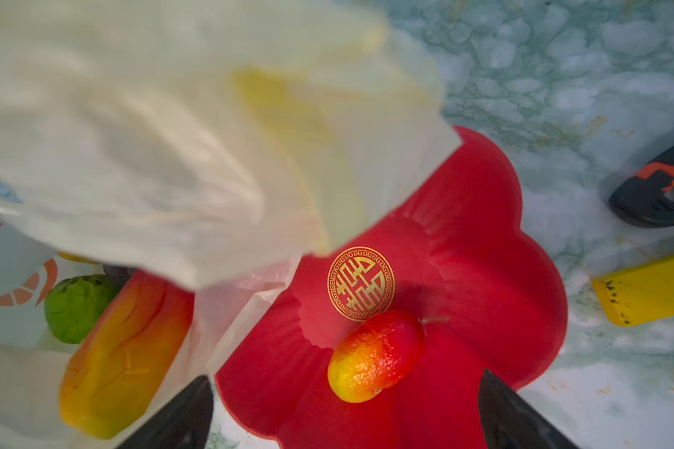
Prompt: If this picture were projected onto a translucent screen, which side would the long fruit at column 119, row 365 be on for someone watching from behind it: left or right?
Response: right

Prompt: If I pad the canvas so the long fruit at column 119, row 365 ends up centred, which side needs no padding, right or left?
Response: right

